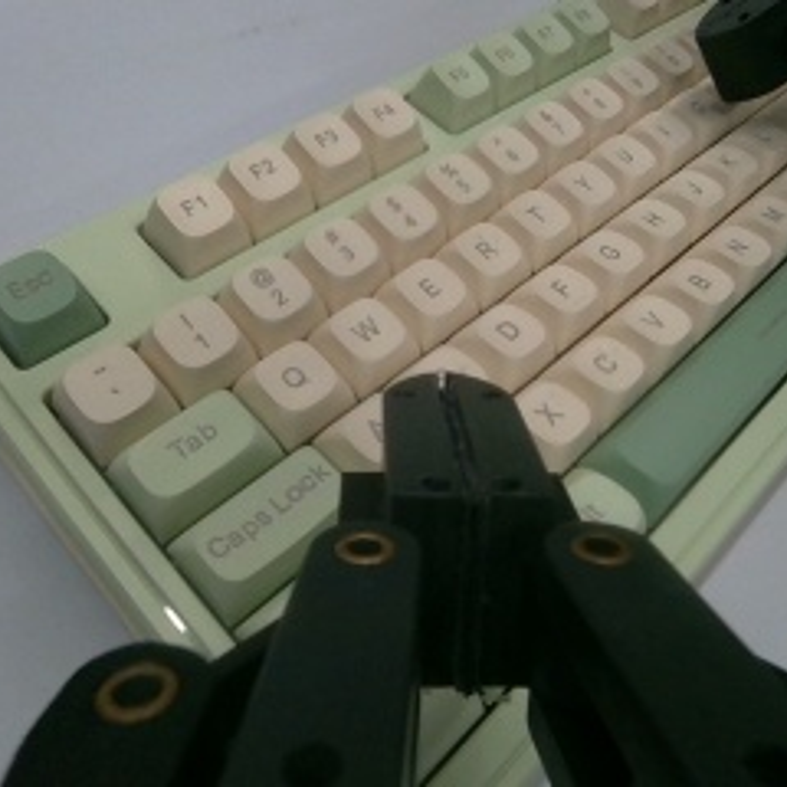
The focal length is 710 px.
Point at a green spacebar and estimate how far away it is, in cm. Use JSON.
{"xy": [686, 418], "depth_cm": 14.5}
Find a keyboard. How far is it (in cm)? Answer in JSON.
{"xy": [568, 231], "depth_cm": 17.3}
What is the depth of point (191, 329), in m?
0.139
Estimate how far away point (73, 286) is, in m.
0.139
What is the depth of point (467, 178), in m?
0.172
